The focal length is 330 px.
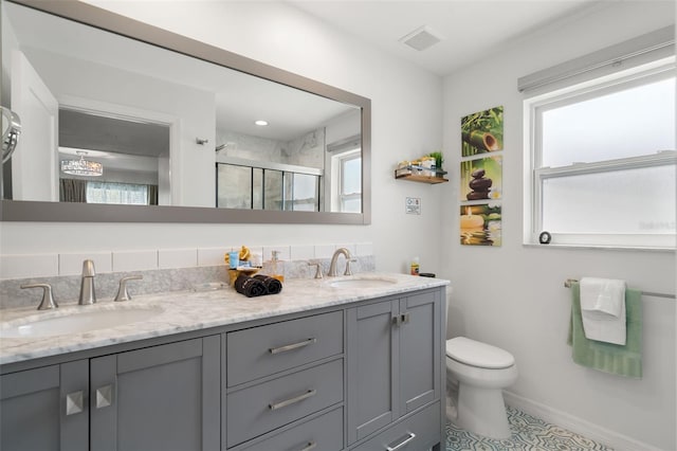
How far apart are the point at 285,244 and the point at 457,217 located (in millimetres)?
1455

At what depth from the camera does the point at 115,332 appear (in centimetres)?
88

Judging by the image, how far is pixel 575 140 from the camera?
208 centimetres

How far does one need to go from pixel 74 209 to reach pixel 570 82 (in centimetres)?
268

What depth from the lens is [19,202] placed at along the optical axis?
1.17 meters

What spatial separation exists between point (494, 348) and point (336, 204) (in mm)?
1351

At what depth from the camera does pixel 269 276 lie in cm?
152

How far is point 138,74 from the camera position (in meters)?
1.40

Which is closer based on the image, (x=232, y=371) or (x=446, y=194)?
(x=232, y=371)

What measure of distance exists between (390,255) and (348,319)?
1.06m

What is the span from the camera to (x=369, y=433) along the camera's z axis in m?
1.43

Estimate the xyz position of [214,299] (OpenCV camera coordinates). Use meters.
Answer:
(-0.50, 0.30, 1.32)

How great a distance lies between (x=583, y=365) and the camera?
1.86 m

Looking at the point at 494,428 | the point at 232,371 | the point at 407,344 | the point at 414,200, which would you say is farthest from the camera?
the point at 414,200

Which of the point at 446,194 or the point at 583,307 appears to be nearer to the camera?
the point at 583,307

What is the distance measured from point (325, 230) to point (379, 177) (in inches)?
22.9

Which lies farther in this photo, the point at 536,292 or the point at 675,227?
the point at 536,292

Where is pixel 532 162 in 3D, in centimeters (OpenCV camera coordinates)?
(134, -43, 224)

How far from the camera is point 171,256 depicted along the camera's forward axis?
1467 millimetres

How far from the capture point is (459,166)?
2.56m

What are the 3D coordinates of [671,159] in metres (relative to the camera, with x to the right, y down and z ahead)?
(1.73, -0.34, 1.69)

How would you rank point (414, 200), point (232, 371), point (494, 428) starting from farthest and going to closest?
1. point (414, 200)
2. point (494, 428)
3. point (232, 371)

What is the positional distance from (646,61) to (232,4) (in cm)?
217
